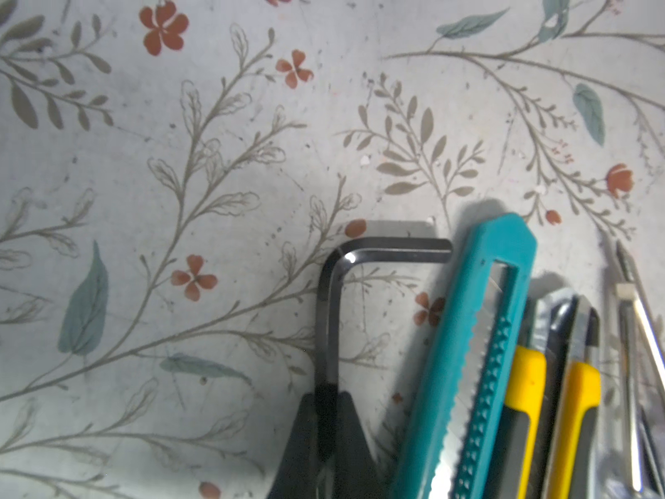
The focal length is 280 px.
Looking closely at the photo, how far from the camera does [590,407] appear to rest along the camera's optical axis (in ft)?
0.316

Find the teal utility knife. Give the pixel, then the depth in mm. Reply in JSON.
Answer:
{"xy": [482, 311], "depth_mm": 102}

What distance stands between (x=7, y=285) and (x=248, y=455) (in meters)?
0.095

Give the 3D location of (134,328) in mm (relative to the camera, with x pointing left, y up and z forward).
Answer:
(67, -25, 92)

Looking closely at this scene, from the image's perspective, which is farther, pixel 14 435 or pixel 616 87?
pixel 616 87

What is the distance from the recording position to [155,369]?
93 mm

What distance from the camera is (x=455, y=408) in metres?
0.101

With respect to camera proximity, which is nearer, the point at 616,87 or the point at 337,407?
the point at 337,407

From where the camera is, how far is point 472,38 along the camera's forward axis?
0.342 feet

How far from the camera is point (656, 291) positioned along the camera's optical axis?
0.370ft

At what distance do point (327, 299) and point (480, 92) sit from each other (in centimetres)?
9.0

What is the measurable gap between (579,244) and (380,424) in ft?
0.322

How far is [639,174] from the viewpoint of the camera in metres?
0.112

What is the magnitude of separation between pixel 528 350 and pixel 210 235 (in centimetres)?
11.5

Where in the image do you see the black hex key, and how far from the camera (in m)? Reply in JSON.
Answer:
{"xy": [327, 311], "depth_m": 0.097}

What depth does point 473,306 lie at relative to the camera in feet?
0.307

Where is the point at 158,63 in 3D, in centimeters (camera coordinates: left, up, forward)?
(5.9, 5.8, 9.3)

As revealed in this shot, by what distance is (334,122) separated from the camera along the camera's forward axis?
3.90 inches
